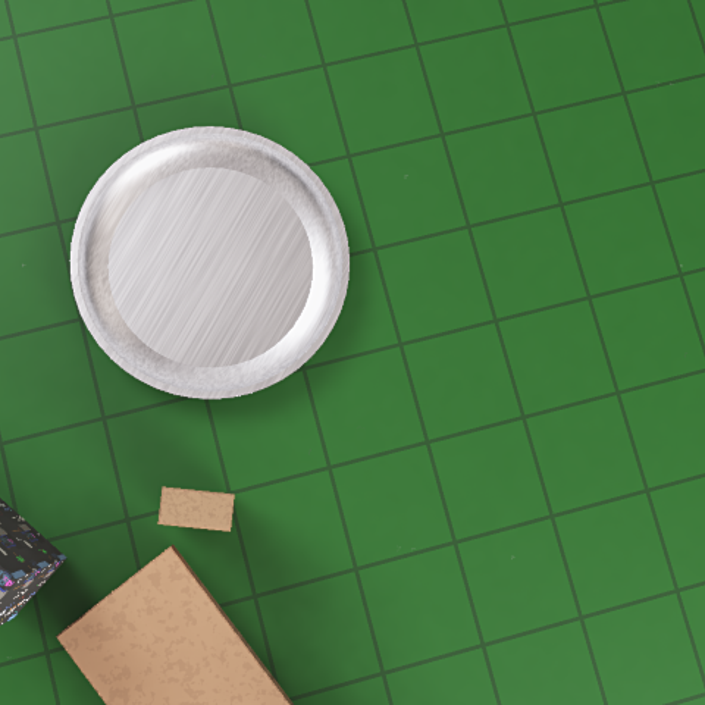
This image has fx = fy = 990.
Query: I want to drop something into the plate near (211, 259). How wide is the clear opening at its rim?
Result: 6 inches
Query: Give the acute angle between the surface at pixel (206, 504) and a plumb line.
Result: 90 deg
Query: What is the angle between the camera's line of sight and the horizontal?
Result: 79 deg
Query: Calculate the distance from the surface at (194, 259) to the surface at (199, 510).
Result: 6 inches
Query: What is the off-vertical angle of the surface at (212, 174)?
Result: 88 deg
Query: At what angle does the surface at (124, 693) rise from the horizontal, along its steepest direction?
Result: 0 deg
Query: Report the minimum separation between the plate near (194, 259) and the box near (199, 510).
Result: 2 inches
